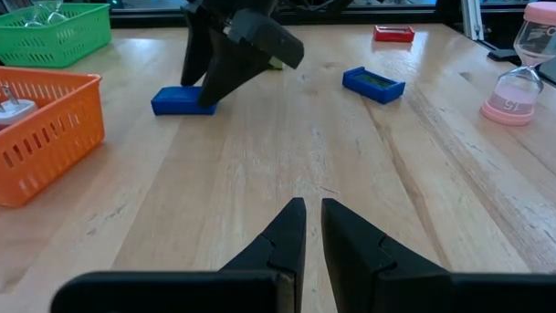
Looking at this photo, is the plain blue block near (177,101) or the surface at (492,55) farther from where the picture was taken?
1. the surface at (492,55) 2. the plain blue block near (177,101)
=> 1
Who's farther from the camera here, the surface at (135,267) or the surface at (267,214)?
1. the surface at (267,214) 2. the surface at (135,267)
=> 1
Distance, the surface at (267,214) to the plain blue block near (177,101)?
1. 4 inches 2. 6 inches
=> 2
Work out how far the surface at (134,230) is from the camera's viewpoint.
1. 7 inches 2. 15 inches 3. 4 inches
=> 1
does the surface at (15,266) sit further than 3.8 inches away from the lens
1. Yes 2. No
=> 1
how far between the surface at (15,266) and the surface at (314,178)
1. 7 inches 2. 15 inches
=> 1
